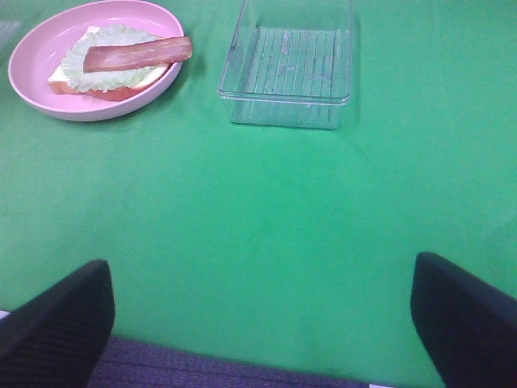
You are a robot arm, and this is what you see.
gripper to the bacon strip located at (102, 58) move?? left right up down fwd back 0.160 m to the left / 0.038 m up / 0.357 m forward
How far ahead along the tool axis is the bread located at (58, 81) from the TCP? approximately 0.362 m
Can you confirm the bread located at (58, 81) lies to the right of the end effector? no
